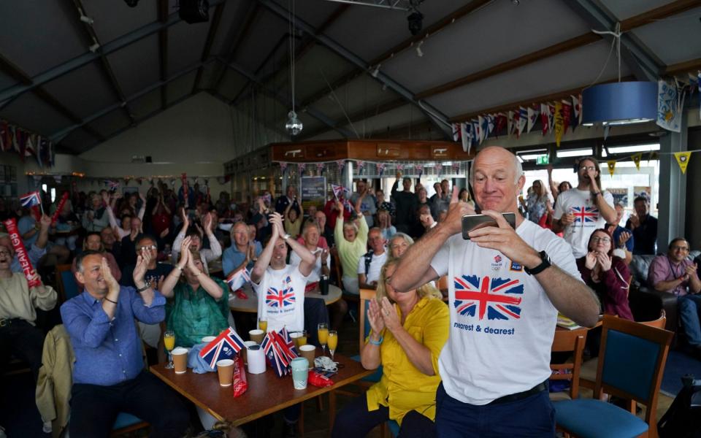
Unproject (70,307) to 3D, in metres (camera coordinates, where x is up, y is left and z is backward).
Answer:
(-0.49, 1.55, -2.50)

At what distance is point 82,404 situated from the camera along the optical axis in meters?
2.37

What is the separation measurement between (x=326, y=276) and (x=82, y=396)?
2184mm

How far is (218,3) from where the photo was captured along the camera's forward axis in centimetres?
849

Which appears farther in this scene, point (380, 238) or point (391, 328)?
point (380, 238)

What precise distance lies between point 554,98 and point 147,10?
23.5 ft

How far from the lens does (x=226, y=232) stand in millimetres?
9000

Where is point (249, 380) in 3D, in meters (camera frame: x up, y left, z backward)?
(-0.82, 0.51, -2.29)

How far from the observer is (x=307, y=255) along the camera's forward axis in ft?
10.7

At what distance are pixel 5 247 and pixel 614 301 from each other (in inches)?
191

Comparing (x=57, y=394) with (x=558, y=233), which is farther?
(x=558, y=233)

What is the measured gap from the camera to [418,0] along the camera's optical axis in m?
6.88

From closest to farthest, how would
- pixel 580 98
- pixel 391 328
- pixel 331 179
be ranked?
pixel 391 328 < pixel 580 98 < pixel 331 179

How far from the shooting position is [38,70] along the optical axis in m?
6.94

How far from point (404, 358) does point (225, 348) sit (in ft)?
3.03

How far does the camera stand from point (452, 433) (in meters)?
1.47

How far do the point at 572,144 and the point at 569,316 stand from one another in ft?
27.7

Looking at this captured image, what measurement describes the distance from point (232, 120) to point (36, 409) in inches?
678

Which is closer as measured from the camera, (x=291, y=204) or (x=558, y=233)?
(x=558, y=233)

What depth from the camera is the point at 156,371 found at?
8.00ft

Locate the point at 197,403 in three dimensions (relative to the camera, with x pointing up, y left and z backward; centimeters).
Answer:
(-84, 70, -206)

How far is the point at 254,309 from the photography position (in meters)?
3.58

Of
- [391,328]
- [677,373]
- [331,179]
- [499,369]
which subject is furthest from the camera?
[331,179]
